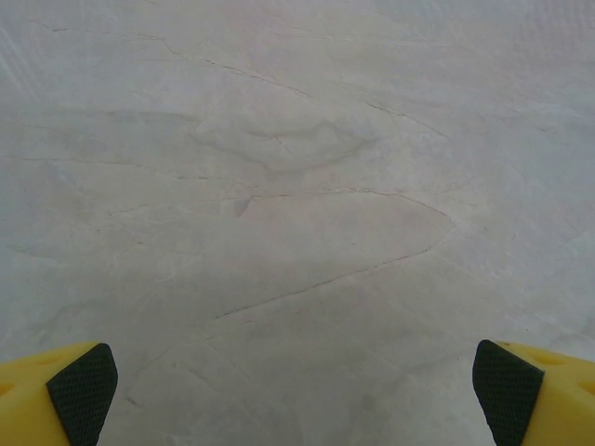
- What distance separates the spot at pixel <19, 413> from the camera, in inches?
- The depth is 2.5 inches.
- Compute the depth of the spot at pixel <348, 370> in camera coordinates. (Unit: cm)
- That's 13.8 centimeters.
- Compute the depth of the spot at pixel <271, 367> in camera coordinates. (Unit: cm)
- I'd estimate 13.6 centimeters.
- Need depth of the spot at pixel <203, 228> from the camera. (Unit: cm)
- 16.4 centimeters.
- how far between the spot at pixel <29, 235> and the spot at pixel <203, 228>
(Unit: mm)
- Best guess: 74 millimeters.
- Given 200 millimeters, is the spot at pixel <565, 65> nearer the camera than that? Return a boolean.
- false
